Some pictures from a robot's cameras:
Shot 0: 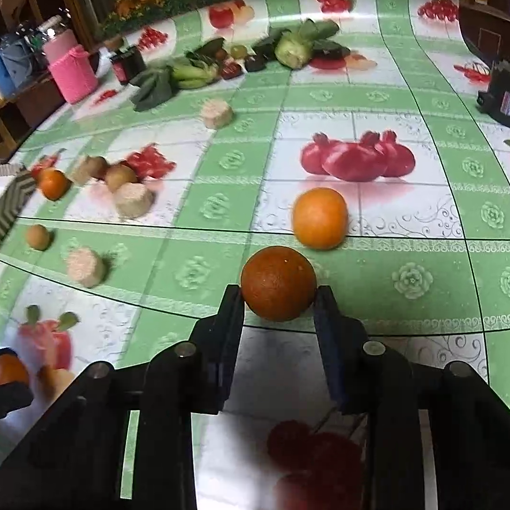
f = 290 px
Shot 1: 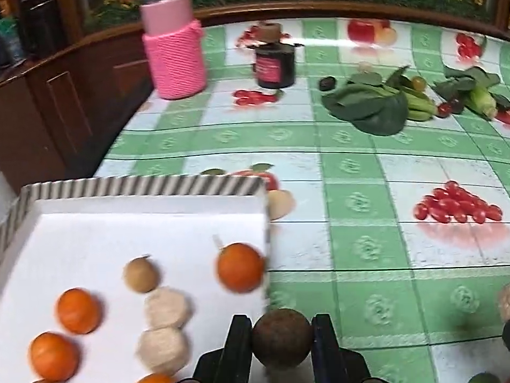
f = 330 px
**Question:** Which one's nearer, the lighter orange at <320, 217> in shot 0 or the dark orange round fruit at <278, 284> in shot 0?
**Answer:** The dark orange round fruit

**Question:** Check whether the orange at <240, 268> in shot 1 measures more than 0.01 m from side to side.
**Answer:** Yes

